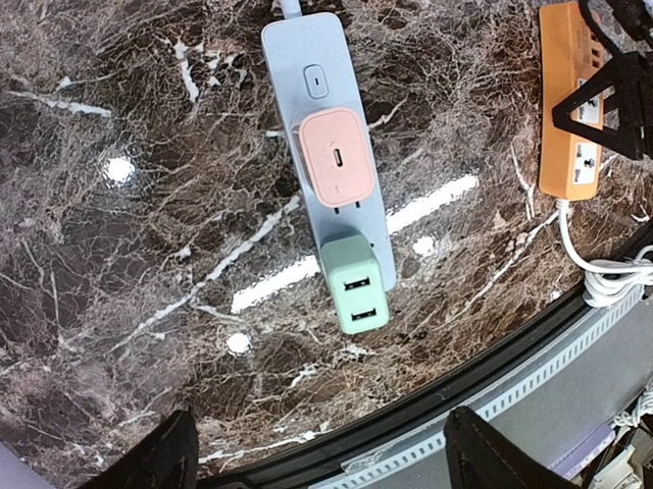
What are the components, in cm, of the vector that starts at the fingertips and ends at the orange power strip? Use camera axes x forward, y left, z up.

(8.8, -18.3, 19.4)

Determine where the plug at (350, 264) lies with respect to the gripper's fingertips, reporting x, y, z in cm with camera axes x forward, y left, z up.

(7.1, -1.3, 4.5)

